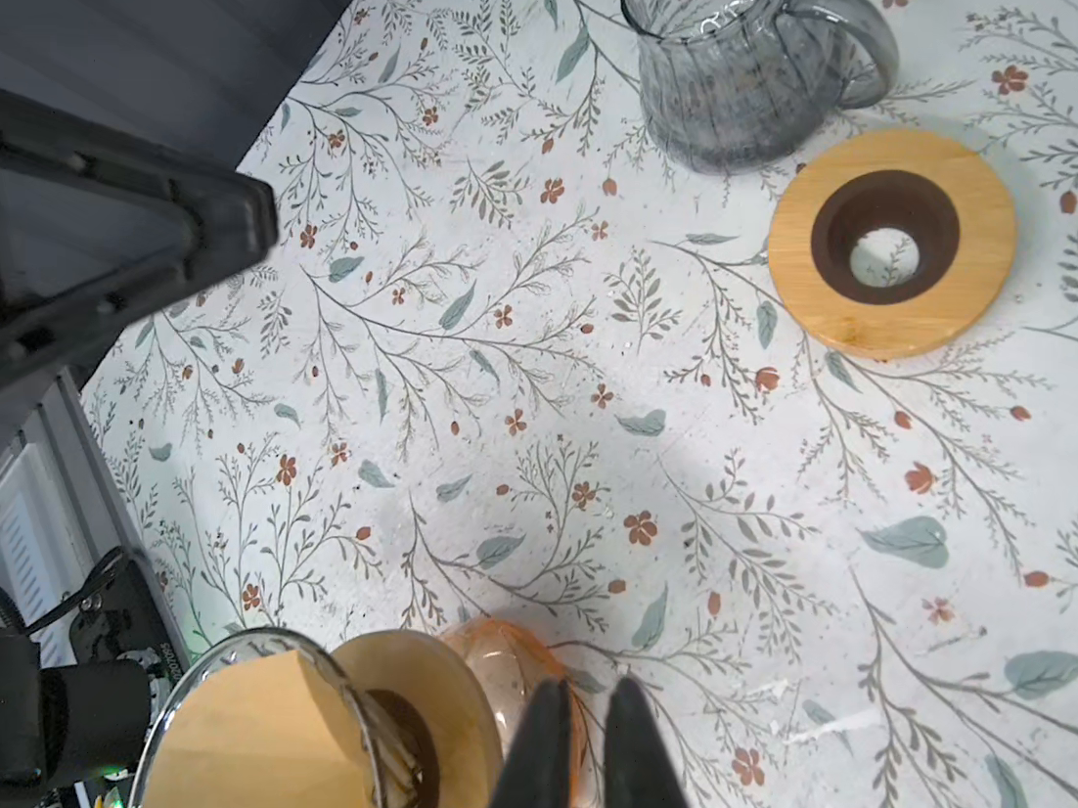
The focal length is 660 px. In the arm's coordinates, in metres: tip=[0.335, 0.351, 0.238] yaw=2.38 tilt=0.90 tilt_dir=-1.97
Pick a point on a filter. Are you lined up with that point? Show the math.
Filter: at (249, 772)
Spot straight below the gripper: (796, 636)
Error right in the image ≈ -0.171 m
Error up in the image ≈ -0.038 m
Image right, in the arm's axes = (cos(yaw), sin(yaw)) = (cos(2.38), sin(2.38)) = (-0.724, 0.690)
Image up, in the arm's axes = (-sin(yaw), cos(yaw)) = (-0.690, -0.724)
Move = error right · image right + error up · image up = -0.171 · (-0.724, 0.690) + (-0.038) · (-0.690, -0.724) = (0.150, -0.090) m
Target = tip + move = (0.335, 0.351) + (0.150, -0.090) = (0.485, 0.261) m
Length of the move = √(0.150² + (-0.090)²) = 0.175 m
Lined up (within 0.02 m)? 0.175 ≥ 0.02, so no
